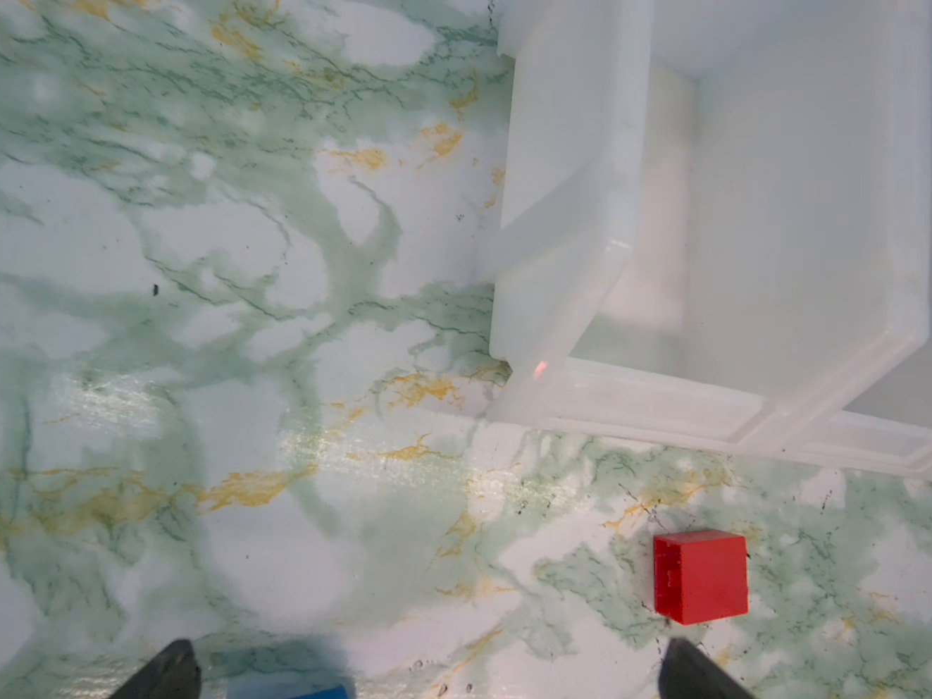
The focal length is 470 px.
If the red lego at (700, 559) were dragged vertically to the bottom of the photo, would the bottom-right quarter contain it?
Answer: Yes.
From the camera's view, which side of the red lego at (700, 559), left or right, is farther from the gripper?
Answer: Right.
